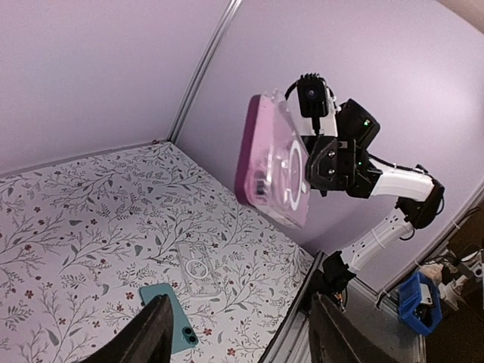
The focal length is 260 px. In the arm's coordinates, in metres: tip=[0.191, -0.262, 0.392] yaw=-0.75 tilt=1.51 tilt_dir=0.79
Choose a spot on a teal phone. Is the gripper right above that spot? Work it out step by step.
Teal phone: pixel (185, 339)
Spot straight below the gripper: below the image
Gap right in the image ≈ 0.082 m
Gap up in the image ≈ 0.151 m
Image right, in the arm's axes = (cos(yaw), sin(yaw)) = (cos(-0.75), sin(-0.75)) = (0.732, -0.682)
Image up, in the arm's axes = (-sin(yaw), cos(yaw)) = (0.682, 0.732)
Move = gap right × image right + gap up × image up = 0.082 × (0.732, -0.682) + 0.151 × (0.682, 0.732) = (0.163, 0.055) m
Target = tip + move = (0.191, -0.262) + (0.163, 0.055) = (0.354, -0.207) m
Length of the move = √(0.163² + 0.055²) = 0.172 m
Lined up (within 0.02 m)? 0.172 ≥ 0.02, so no
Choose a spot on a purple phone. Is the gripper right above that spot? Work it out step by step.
Purple phone: pixel (271, 184)
Spot straight below the gripper: below the image
Gap right in the image ≈ 0.010 m
Gap up in the image ≈ 0.069 m
Image right, in the arm's axes = (cos(yaw), sin(yaw)) = (cos(-0.75), sin(-0.75)) = (0.732, -0.682)
Image up, in the arm's axes = (-sin(yaw), cos(yaw)) = (0.682, 0.732)
Move = gap right × image right + gap up × image up = 0.010 × (0.732, -0.682) + 0.069 × (0.682, 0.732) = (0.054, 0.044) m
Target = tip + move = (0.191, -0.262) + (0.054, 0.044) = (0.245, -0.218) m
Length of the move = √(0.054² + 0.044²) = 0.070 m
Lined up (within 0.02 m)? 0.070 ≥ 0.02, so no
